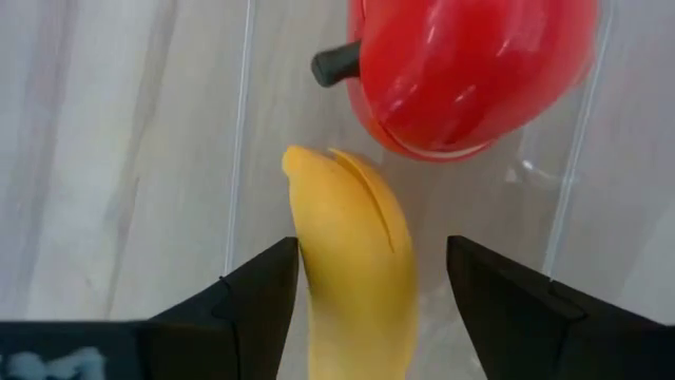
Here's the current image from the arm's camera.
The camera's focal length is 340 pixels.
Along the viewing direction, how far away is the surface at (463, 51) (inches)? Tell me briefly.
That's 2.8 in.
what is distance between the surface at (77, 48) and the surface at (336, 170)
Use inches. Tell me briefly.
roughly 5.6 in
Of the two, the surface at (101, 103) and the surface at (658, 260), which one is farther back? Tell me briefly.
The surface at (101, 103) is more distant.
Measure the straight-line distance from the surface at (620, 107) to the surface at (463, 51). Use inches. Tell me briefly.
Estimated: 3.3 in.
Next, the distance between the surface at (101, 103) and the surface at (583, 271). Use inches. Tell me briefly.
8.4 in or so.
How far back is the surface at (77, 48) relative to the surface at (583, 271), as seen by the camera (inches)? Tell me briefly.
1.3 in farther.
